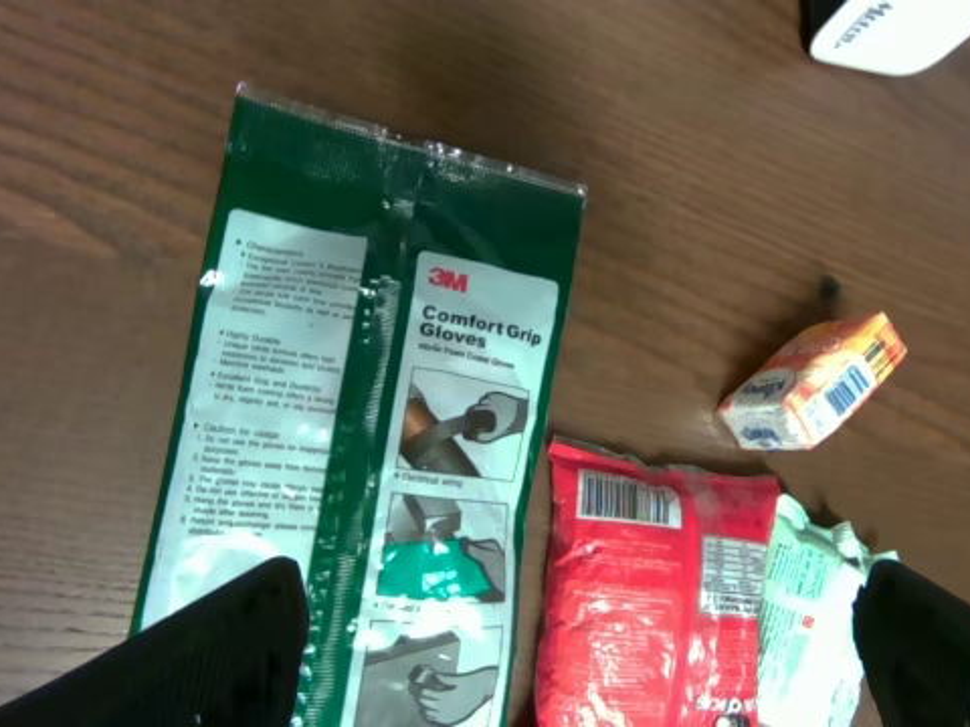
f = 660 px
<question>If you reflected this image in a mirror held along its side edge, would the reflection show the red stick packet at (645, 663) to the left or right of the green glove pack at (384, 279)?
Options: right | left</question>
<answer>left</answer>
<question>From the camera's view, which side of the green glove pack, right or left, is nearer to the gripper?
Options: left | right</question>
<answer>right</answer>
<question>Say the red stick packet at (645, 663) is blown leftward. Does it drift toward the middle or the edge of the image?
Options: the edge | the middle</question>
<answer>the middle</answer>
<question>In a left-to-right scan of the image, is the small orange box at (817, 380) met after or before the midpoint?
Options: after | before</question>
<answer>after</answer>
